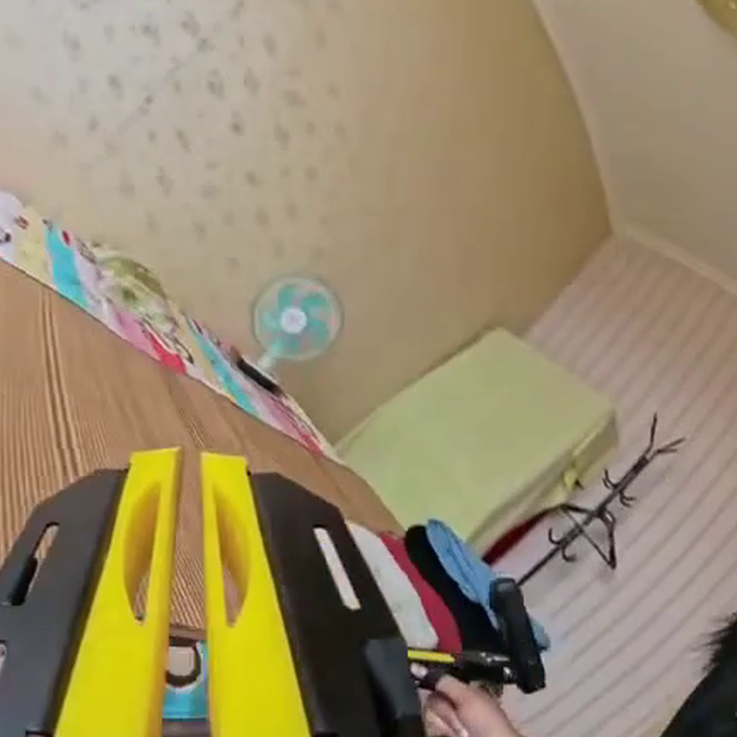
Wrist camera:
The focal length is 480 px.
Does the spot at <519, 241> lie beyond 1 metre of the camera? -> Yep.
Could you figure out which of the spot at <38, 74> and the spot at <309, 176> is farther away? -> The spot at <309, 176>.
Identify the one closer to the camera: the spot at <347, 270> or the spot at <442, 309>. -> The spot at <347, 270>.
